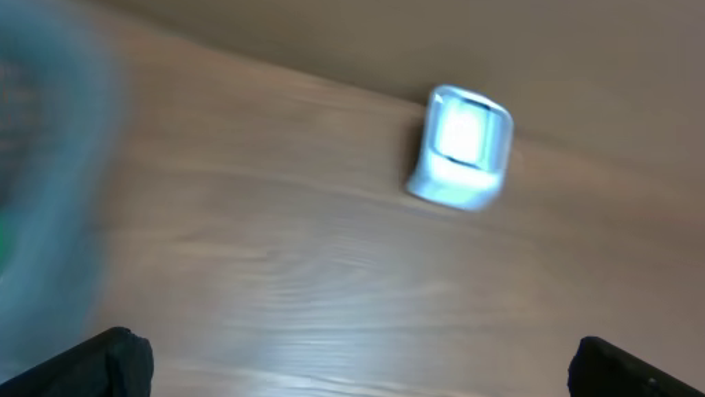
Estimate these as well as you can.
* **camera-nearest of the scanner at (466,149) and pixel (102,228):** Pixel (102,228).
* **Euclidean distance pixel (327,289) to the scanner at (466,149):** 0.233 m.
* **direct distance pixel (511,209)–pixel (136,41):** 0.530 m.
